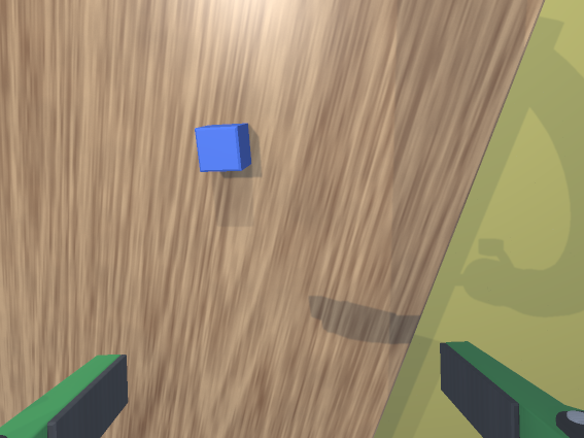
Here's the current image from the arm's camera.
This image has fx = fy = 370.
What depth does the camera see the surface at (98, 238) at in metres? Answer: About 0.338m from the camera.
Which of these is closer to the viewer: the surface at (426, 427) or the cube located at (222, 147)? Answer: The cube located at (222, 147) is closest.
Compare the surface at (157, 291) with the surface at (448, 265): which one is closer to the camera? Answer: Going with the surface at (157, 291).
